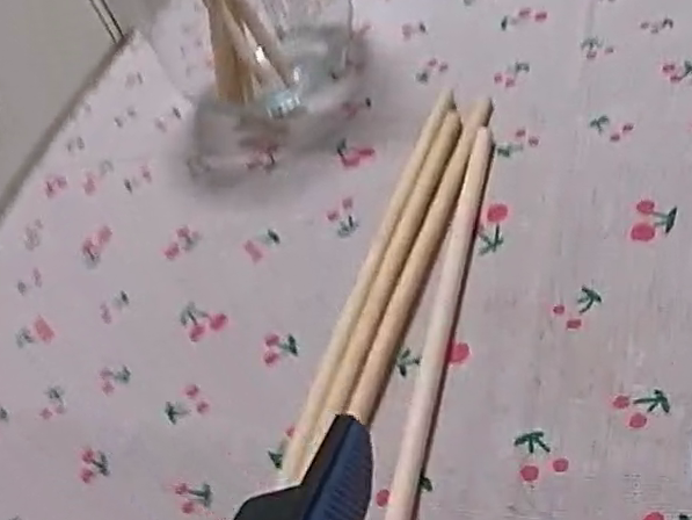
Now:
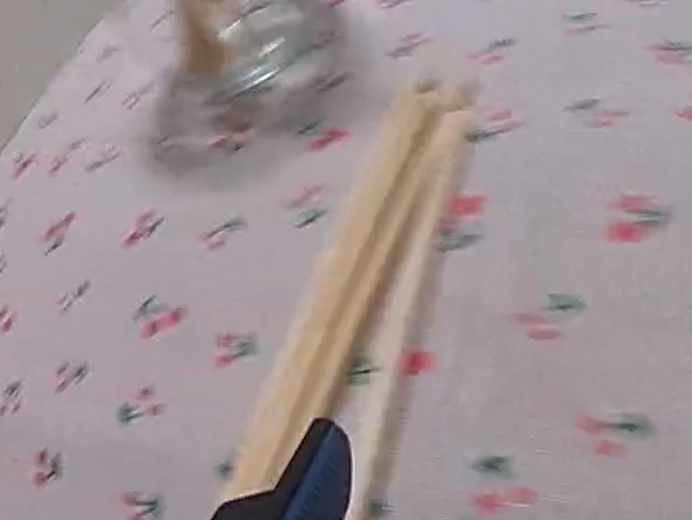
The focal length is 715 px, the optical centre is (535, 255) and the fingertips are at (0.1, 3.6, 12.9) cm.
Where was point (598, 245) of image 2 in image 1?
[616, 245]
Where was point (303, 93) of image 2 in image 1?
[331, 116]
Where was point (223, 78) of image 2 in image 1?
[253, 103]
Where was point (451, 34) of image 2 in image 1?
[472, 59]
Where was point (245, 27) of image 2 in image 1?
[276, 54]
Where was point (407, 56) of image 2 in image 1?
[431, 79]
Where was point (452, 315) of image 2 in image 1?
[486, 310]
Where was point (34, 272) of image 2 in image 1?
[72, 285]
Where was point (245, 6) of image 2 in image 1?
[276, 33]
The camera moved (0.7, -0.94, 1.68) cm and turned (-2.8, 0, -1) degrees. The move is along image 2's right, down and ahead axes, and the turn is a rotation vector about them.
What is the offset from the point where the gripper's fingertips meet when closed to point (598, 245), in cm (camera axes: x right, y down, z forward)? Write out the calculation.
Match in image 1: (616, 245)
Lens distortion: small
With the camera's turn undone = (616, 245) rotated by (2.8, 0, 1) degrees = (617, 211)
Shift in y = 211 - 245 = -34 px
Pixels from centre = 211 - 255 = -44 px
Depth = (focal length * move down - pixels from centre * move ahead) / shift = (715 * (-0.94) - (-44) * 1.68) / (-34) = (-672.1 - (-73.92)) / (-34) = -598.18 / (-34) = 17.6 cm
Right of the camera = (x - centre x) * depth / focal length = (598 - 535) * 17.6 / 715 = 1.6 cm
Down from the camera = (y - centre y) * depth / focal length = (245 - 255) * 17.6 / 715 = -0.2 cm
Offset = (right, down, depth) - fingertips = (1.6, -0.2, 17.6) - (0.1, 3.6, 12.9) = (1.5, -3.8, 4.7) cm
Is that point where the fingertips would close? no
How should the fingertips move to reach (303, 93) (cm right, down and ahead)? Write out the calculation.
Match in image 1: (331, 116)
Lens distortion: too large to triangulate
Depth: about 24.0 cm
Right of the camera: about -8.2 cm
Down from the camera: about -5.8 cm
Offset = (right, down, depth) - fingertips = (-8.2, -5.8, 24.0) - (0.1, 3.6, 12.9) = (-8.3, -9.4, 11.1) cm
Is that point where the fingertips would close? no
